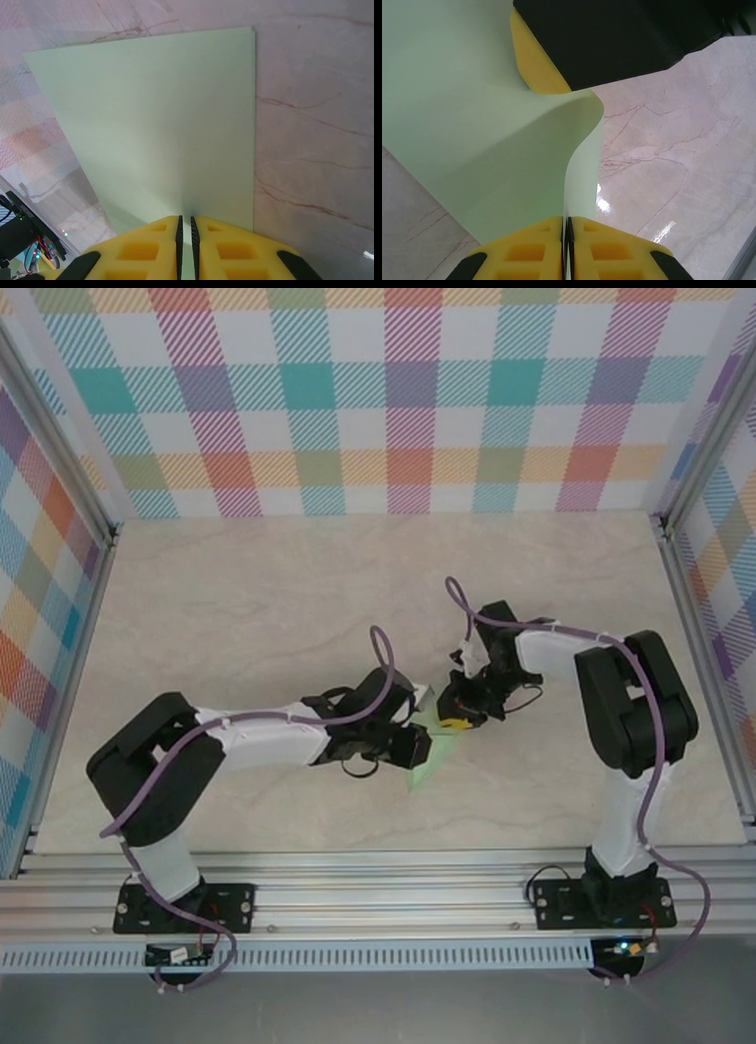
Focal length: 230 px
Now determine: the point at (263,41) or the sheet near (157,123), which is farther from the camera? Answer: The sheet near (157,123).
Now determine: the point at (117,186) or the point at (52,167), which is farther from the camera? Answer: The point at (52,167).
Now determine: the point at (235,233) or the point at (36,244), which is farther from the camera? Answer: The point at (36,244).
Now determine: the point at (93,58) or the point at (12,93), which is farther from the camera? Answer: The point at (12,93).
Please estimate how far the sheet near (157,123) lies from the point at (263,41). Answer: Looks like 4.1 centimetres.
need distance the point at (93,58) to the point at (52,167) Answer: Looks like 14.3 centimetres.
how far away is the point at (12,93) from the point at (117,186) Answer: Approximately 11.0 centimetres.
